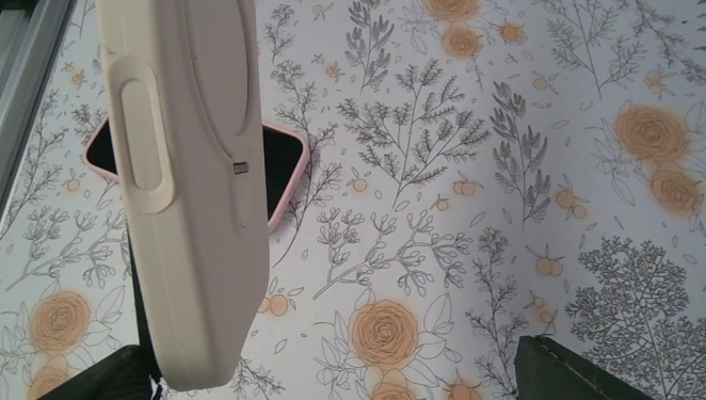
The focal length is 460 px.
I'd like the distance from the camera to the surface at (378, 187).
about 12.0 in
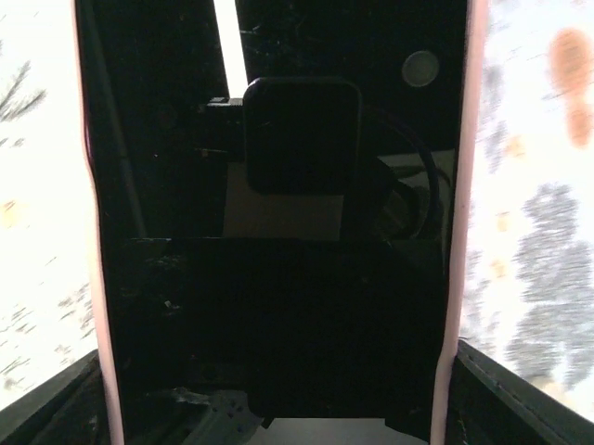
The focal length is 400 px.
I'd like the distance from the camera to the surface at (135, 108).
about 2.8 in
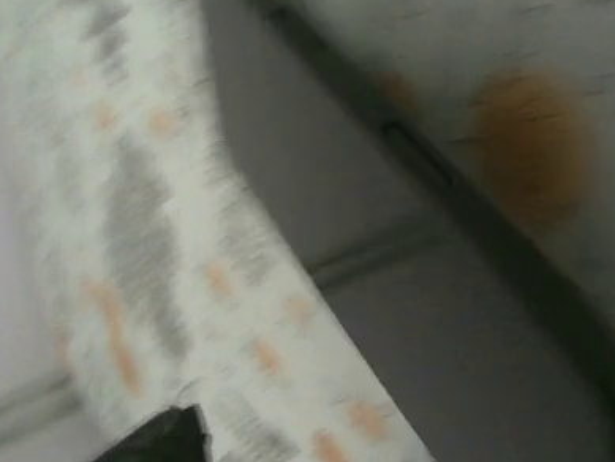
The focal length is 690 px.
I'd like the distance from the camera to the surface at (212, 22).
about 6.4 in
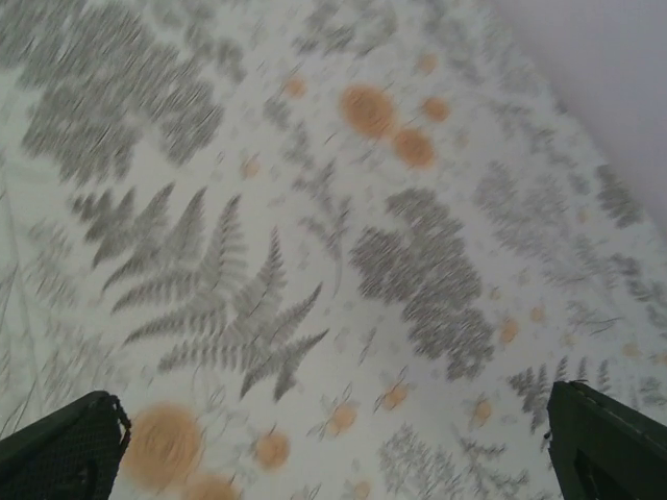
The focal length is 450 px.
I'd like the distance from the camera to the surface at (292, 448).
about 9.6 in
